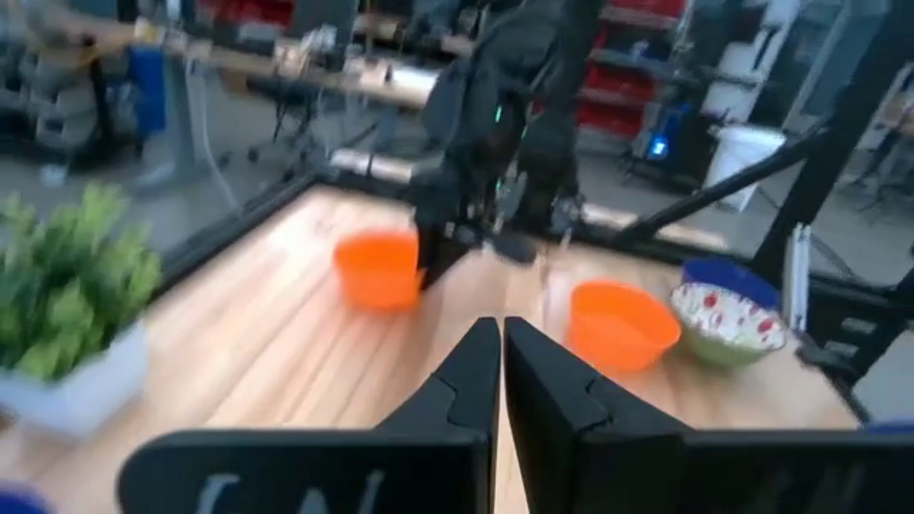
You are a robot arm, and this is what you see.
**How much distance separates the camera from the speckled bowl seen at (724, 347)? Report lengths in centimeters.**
46.9cm

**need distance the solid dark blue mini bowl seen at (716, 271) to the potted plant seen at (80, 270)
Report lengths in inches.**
27.4in

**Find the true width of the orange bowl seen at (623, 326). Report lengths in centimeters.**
11.4cm

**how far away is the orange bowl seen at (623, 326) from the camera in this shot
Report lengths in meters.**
0.531m

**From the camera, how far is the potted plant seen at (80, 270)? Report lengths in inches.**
11.0in

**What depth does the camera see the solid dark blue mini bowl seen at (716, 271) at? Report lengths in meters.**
0.646m

